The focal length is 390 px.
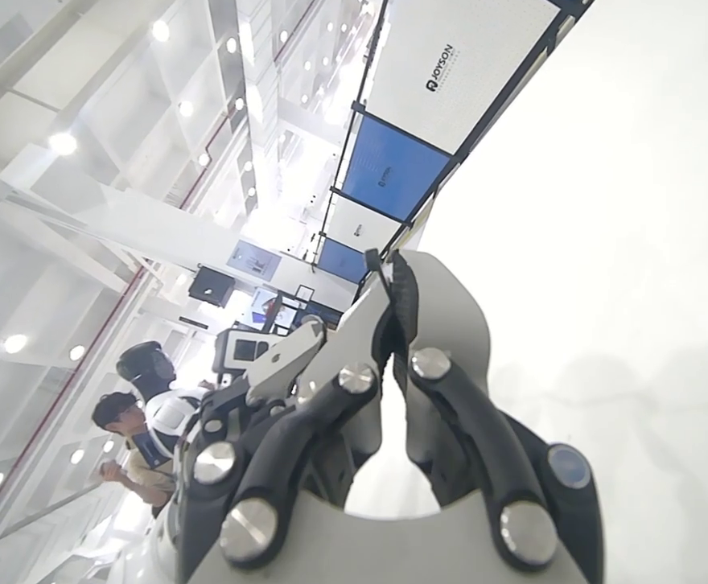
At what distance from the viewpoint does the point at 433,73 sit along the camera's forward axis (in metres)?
2.409

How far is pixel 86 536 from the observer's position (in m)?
7.375

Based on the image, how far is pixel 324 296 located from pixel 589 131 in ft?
18.217

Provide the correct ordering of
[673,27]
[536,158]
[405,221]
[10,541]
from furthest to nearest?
[10,541] > [405,221] > [536,158] > [673,27]

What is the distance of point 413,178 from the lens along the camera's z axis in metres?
3.380

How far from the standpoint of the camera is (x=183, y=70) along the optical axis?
6.996 m

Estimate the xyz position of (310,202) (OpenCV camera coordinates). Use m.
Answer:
(-0.788, -1.931, 7.801)

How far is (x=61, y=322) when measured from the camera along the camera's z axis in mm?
7349

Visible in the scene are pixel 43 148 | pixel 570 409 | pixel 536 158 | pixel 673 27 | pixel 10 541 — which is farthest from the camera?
pixel 10 541

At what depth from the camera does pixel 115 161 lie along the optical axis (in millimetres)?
6765

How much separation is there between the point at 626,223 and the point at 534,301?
0.260 feet

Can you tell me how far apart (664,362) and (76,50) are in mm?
7712

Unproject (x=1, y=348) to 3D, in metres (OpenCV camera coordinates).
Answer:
(-5.557, 0.886, 6.565)

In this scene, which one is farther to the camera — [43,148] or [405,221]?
[43,148]

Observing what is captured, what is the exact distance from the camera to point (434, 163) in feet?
10.232

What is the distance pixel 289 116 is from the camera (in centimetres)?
780.9

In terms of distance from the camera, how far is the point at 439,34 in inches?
85.56

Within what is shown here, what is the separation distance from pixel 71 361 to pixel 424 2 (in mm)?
8757

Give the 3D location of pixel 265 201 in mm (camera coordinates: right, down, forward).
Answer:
(-1744, -1935, 7851)

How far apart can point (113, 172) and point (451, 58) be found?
260.00 inches

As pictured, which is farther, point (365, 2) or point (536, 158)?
point (365, 2)

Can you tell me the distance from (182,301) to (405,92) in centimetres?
678.2

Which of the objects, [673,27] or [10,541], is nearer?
[673,27]
